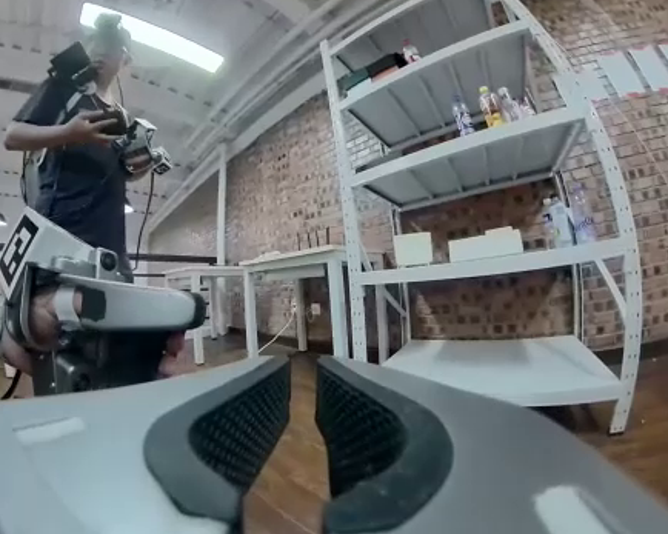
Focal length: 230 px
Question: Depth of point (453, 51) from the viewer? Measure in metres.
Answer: 0.621

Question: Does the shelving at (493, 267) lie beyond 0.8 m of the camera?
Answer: no

